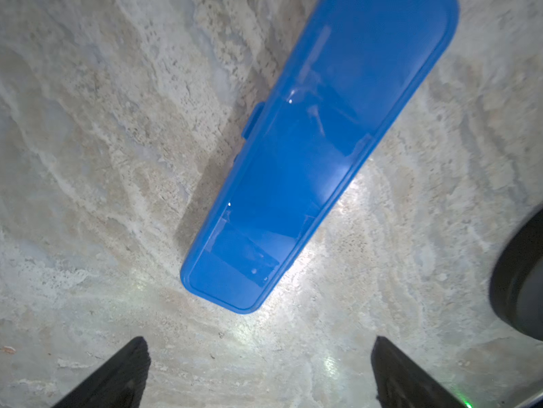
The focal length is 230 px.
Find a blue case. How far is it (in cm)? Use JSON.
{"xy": [369, 48], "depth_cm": 9.2}
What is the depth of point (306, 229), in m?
0.121
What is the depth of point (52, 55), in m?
0.099
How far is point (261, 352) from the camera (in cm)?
17.6
